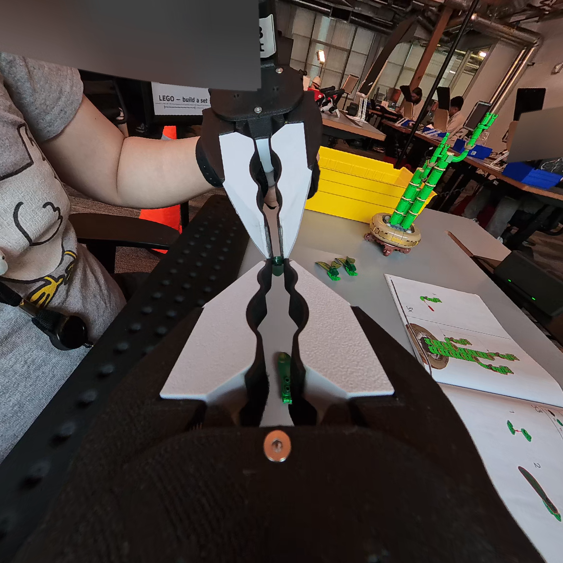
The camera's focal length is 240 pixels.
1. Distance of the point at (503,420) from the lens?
24.4 centimeters
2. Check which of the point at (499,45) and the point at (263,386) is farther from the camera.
the point at (499,45)
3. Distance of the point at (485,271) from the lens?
52.4 centimeters
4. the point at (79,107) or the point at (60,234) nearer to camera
the point at (60,234)
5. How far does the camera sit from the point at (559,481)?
21.4 centimeters
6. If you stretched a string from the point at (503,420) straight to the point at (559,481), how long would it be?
5.2 centimeters
